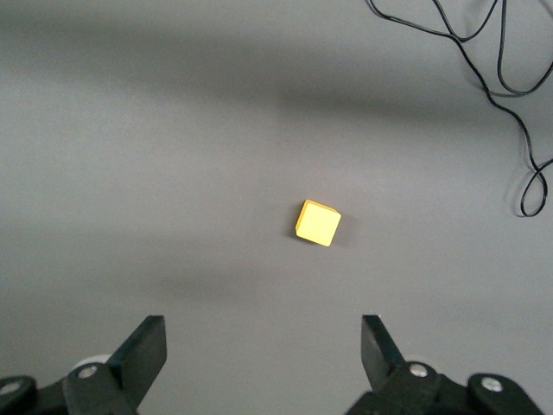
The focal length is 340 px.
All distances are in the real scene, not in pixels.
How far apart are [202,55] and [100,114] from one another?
0.18 metres

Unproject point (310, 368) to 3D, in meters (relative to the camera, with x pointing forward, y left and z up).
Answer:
(0.554, -0.053, -0.266)

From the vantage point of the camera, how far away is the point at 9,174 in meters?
0.51

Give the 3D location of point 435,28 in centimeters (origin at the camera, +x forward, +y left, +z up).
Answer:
(48.6, -23.0, 26.5)

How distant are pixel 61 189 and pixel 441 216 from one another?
1.946ft

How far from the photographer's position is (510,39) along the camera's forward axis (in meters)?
0.49

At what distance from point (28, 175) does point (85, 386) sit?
1.774 ft

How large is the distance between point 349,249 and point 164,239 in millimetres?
292

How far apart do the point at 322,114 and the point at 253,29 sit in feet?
0.52

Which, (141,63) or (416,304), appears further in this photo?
(416,304)

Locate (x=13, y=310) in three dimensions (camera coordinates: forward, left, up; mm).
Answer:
(542, 434, -167)

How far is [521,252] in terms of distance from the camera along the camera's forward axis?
0.53 metres

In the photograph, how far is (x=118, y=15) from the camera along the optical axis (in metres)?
0.48

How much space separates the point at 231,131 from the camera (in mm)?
505

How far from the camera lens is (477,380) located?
9.7cm

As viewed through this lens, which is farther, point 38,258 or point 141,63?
point 38,258

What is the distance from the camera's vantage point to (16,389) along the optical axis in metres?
0.10

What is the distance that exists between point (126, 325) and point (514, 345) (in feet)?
2.10

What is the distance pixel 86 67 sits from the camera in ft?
1.62

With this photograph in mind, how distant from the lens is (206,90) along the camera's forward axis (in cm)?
49.8

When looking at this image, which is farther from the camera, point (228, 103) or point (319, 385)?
point (319, 385)
